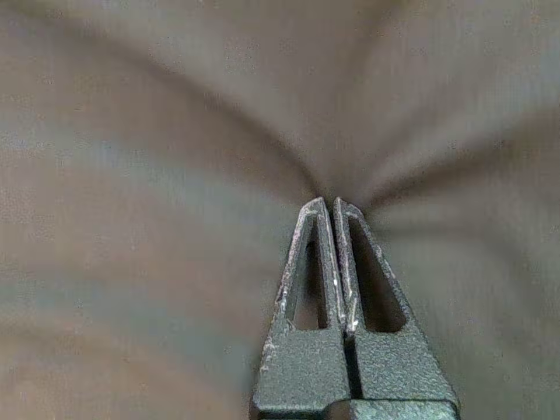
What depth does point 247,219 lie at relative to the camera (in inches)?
5.38

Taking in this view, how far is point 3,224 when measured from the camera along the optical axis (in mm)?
151

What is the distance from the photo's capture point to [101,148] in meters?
0.147

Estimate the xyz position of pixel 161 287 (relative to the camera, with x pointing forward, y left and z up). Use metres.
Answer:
(0.143, 0.045, -0.029)

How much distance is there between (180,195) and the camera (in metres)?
0.142

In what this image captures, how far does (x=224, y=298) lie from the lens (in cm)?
13.6

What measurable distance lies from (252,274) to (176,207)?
3.8 cm

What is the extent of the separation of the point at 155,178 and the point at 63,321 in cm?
6.7

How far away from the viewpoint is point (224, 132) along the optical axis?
13.3 centimetres

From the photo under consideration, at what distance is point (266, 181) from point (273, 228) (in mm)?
17

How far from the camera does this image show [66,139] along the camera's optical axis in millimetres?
146

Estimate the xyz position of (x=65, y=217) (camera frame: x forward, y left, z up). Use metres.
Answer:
(0.151, 0.084, -0.003)

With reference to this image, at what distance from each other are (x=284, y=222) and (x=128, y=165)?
0.064 m

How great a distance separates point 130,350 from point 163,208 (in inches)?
2.17

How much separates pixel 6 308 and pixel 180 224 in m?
0.079

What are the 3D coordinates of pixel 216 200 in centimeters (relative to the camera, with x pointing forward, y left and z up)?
(13.9, 2.3, 0.3)

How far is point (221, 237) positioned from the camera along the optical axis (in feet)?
0.455

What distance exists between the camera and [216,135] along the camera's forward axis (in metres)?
0.134
